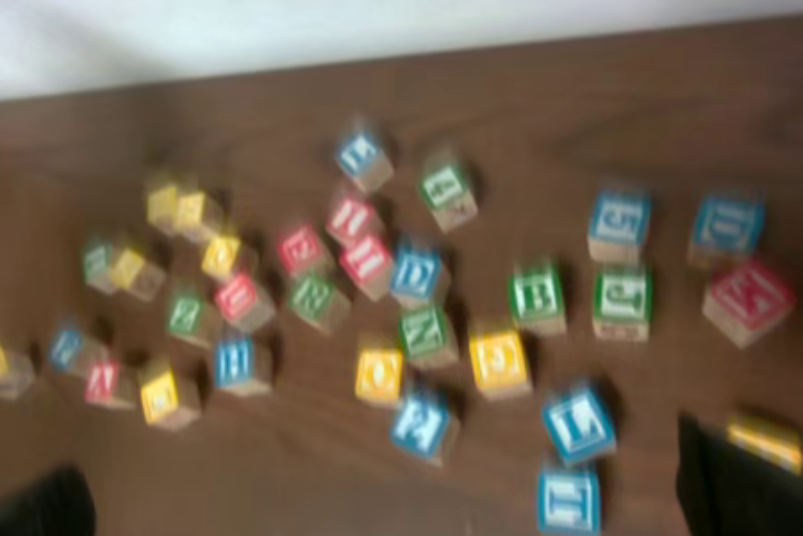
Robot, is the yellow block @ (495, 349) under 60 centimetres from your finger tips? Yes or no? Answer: Yes.
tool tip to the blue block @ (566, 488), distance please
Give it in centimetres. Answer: Looks like 24.4 centimetres.
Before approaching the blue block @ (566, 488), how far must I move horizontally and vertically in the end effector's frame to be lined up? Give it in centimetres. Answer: It's 10.5 centimetres right and 15.4 centimetres down in the gripper's frame.
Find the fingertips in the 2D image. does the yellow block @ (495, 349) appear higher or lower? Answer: In the 2D image, the yellow block @ (495, 349) appears higher than the fingertips.
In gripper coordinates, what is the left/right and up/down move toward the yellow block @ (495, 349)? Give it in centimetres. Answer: Go 7.7 centimetres right and 11.1 centimetres down.
